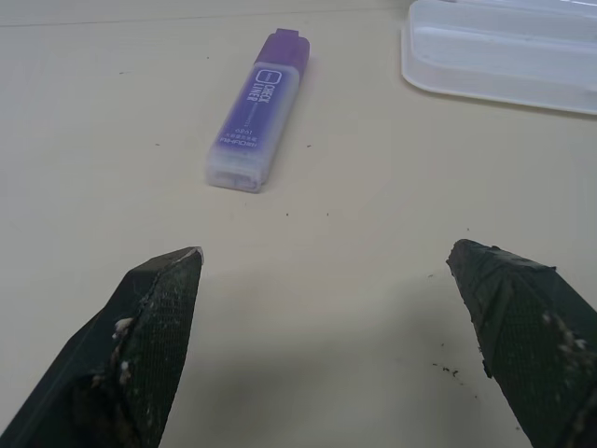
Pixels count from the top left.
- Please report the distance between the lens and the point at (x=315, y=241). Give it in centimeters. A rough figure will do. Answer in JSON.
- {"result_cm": 14}
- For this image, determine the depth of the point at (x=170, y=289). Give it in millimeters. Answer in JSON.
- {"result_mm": 78}
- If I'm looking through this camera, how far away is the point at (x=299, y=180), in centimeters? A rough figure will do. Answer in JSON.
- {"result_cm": 16}
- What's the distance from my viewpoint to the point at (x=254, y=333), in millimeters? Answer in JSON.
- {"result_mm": 111}
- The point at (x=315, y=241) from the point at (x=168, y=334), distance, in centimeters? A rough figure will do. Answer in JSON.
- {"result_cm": 7}
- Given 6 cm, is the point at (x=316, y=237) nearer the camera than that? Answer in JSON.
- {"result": false}
